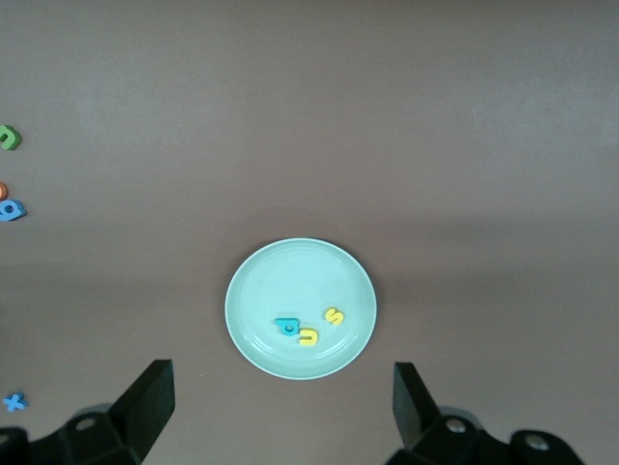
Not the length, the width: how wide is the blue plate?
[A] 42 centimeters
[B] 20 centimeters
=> B
